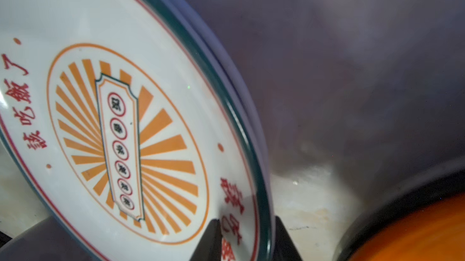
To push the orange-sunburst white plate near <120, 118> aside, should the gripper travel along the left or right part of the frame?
left
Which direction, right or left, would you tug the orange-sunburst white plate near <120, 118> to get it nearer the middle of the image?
right
